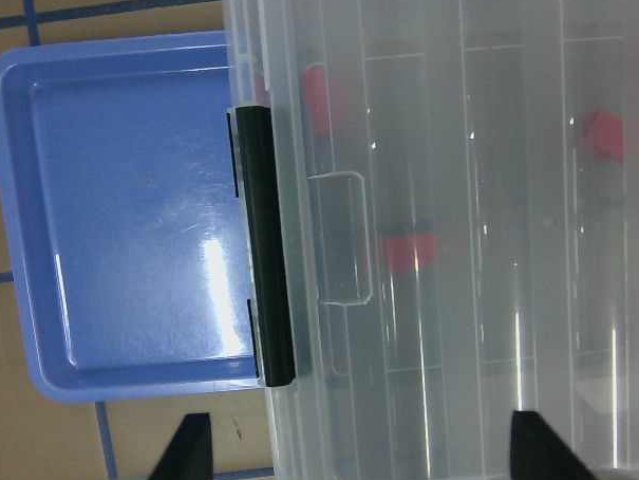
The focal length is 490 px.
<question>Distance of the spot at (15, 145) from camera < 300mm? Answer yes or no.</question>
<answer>No.</answer>
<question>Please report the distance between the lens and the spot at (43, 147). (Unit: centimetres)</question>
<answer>About 47.1cm.</answer>
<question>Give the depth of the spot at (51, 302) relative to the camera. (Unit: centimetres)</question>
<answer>About 47.9cm.</answer>
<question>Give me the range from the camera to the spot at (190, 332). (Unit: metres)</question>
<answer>About 0.490m.</answer>
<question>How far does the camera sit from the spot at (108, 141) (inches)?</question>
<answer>About 18.5in.</answer>
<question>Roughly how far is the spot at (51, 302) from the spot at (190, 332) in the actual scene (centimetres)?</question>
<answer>About 13.7cm.</answer>
